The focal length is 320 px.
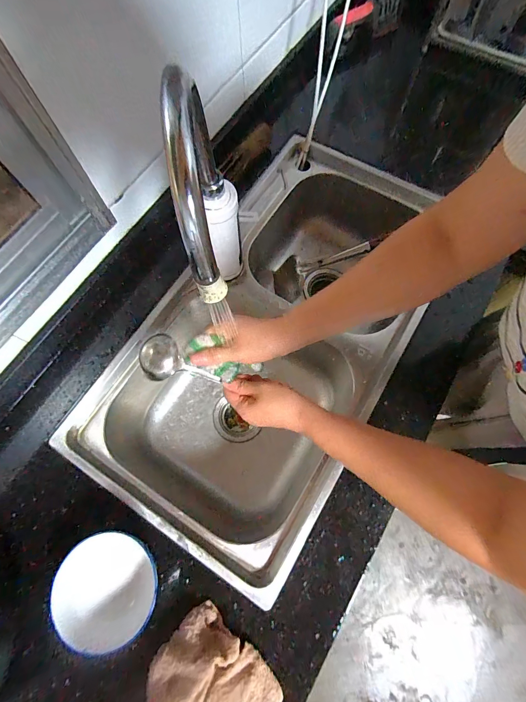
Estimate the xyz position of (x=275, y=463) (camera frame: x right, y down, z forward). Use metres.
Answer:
(0.025, 0.230, 0.663)

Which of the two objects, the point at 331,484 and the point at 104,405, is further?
the point at 104,405

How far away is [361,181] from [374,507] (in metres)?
0.598

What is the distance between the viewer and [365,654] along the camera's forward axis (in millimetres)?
1015

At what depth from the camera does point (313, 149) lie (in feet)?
2.187

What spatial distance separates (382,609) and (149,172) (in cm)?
137.5

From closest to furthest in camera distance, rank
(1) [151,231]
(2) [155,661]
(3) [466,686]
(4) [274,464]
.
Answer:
(2) [155,661], (1) [151,231], (4) [274,464], (3) [466,686]

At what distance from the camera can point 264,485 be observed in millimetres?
628

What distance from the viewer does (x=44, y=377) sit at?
1.699 ft

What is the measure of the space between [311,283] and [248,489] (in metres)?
0.482

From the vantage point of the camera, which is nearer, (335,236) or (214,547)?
(214,547)

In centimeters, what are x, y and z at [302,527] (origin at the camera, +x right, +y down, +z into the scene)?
(5.5, 24.9, 45.5)

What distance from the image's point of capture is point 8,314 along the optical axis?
17.12 inches

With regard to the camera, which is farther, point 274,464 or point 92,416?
point 274,464

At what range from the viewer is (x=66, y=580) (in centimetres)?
38.0

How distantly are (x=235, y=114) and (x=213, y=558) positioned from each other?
2.486 ft

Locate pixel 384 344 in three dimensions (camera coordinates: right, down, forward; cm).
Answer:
(20.2, -1.0, 53.6)

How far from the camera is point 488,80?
0.733 m

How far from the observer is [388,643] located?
1012 mm

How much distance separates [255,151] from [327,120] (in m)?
0.446

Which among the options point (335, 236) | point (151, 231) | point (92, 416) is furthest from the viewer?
point (335, 236)

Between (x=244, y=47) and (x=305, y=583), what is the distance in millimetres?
856

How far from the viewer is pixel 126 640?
36.3cm
